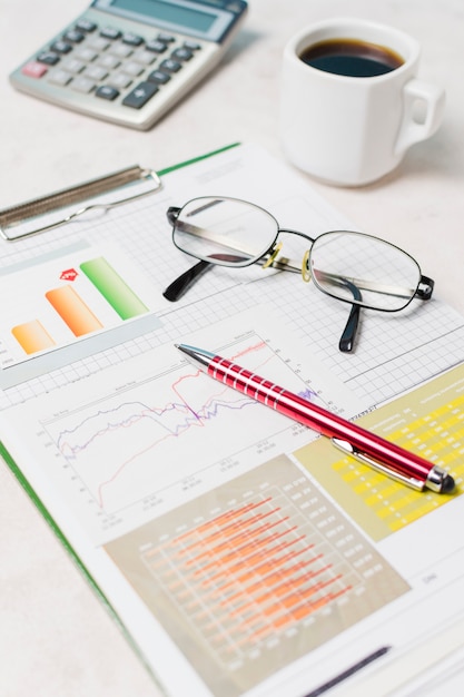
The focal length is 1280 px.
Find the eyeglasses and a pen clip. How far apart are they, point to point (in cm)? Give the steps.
Eyeglasses: at (319, 263), depth ≈ 62.9 cm
Pen clip: at (377, 464), depth ≈ 53.5 cm
Offset across the image ≈ 9.2 cm
Depth offset = 62.9 - 53.5 = 9.4 cm
Total distance = √(offset across the image² + depth offset²) = √(9.2² + 9.4²) = 13.2 cm
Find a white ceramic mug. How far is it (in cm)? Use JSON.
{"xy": [354, 106], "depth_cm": 64.5}
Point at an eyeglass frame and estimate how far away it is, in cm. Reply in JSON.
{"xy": [289, 265], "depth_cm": 63.5}
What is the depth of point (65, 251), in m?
0.641
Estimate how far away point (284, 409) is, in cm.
55.6
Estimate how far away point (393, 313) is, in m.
0.611
